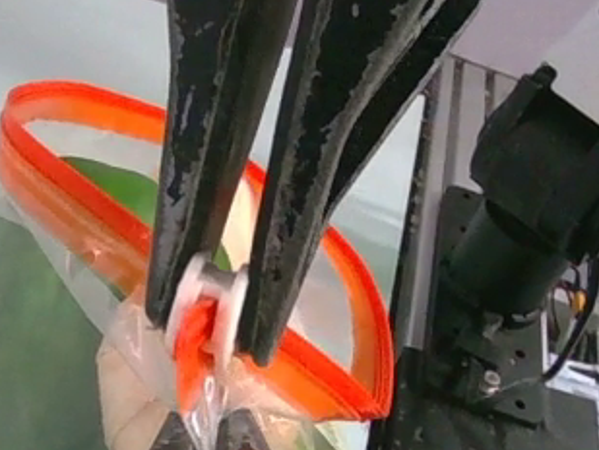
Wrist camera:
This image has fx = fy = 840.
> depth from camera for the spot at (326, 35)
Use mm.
Roughly 106mm.
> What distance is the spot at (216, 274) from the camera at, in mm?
Somewhere near 122mm.
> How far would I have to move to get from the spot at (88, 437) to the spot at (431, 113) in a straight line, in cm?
56.6cm or so.
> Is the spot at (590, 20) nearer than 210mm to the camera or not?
no
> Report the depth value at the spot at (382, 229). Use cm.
Approximately 57.2cm.
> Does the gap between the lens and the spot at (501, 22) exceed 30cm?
yes
